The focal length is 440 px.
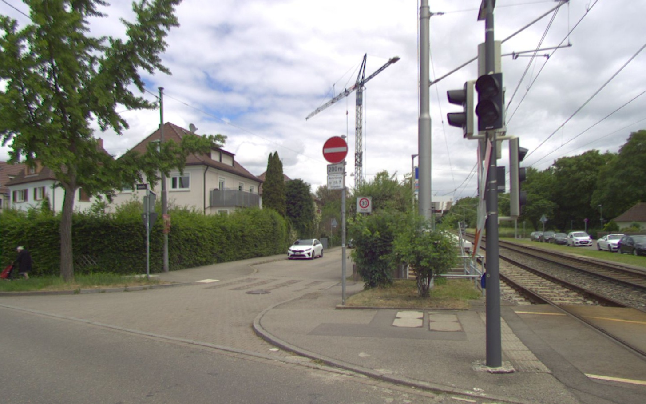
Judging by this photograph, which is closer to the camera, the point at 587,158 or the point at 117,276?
the point at 117,276

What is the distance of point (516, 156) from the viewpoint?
4.76 metres

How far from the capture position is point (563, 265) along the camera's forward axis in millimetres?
19816

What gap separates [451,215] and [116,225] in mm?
14044

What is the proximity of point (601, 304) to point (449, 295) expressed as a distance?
2918 millimetres

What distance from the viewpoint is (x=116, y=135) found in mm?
16182

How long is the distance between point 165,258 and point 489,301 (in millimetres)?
15127

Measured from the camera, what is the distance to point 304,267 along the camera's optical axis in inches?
979

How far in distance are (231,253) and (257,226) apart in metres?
4.30

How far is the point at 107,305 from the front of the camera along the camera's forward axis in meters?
10.9

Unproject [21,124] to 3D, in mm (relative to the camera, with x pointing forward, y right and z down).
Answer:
(12922, -8924, -2224)

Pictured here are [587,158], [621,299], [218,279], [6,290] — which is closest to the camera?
[621,299]

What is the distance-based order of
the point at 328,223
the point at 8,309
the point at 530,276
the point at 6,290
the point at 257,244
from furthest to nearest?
the point at 328,223
the point at 257,244
the point at 530,276
the point at 6,290
the point at 8,309

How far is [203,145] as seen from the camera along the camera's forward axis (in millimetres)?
17689

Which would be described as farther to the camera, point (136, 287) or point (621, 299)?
point (136, 287)

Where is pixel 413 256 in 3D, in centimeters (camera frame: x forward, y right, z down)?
(916, 185, 111)

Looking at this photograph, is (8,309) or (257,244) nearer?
(8,309)

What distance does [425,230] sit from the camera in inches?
382

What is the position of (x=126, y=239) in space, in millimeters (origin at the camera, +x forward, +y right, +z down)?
(18404, -8320, 1539)

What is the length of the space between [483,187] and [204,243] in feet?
66.0

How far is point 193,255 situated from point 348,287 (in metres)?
10.6

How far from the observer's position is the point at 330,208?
216 feet

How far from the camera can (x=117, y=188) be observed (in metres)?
16.7
